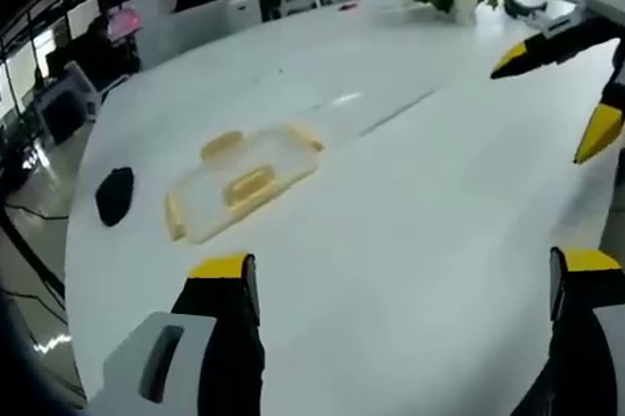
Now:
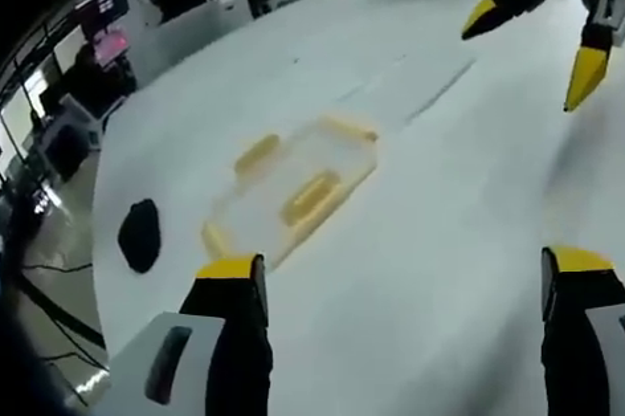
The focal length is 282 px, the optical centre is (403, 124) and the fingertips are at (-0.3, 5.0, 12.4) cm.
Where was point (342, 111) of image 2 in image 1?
[302, 121]
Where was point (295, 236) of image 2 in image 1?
[232, 215]
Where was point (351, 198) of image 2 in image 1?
[285, 193]
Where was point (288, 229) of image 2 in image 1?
[227, 208]
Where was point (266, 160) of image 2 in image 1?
[228, 152]
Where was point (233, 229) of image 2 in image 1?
[189, 202]
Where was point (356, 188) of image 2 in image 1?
[291, 187]
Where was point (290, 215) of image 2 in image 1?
[230, 197]
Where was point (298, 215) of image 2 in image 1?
[237, 198]
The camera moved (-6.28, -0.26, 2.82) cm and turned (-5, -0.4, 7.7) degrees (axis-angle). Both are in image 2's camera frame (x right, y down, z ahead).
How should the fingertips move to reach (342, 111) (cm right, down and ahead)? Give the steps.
In image 1: (302, 121)
Lens distortion: too large to triangulate
Estimated depth ~ 34.6 cm
Right of the camera = (x - centre x) * depth / focal length = (342 - 403) * 34.6 / 282 = -7.5 cm
Down from the camera = (y - centre y) * depth / focal length = (111 - 124) * 34.6 / 282 = -1.6 cm
From the fingertips = (right, down, depth) - fingertips = (-7.5, -1.6, 34.6) - (-0.3, 5.0, 12.4) = (-7.2, -6.6, 22.2) cm
Between the fingers? no
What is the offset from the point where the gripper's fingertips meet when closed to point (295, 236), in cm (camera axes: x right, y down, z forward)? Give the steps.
In image 1: (232, 215)
Lens distortion: too large to triangulate
Estimated depth ~ 20.3 cm
Right of the camera ~ -8.7 cm
Down from the camera ~ 9.0 cm
From the fingertips = (right, down, depth) - fingertips = (-8.7, 9.0, 20.3) - (-0.3, 5.0, 12.4) = (-8.4, 4.0, 7.9) cm
Between the fingers? no
